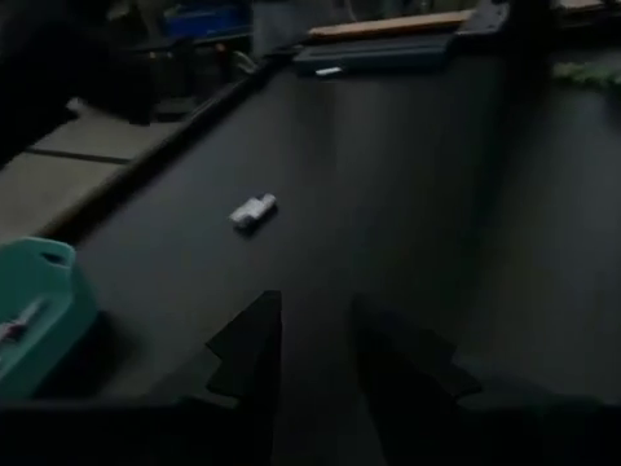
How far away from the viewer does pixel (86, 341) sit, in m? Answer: 0.304
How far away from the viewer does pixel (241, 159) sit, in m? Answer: 0.477
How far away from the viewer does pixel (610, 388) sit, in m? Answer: 0.210
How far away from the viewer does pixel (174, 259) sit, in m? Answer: 0.358
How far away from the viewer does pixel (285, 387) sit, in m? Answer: 0.243
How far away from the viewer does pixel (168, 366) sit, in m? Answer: 0.271
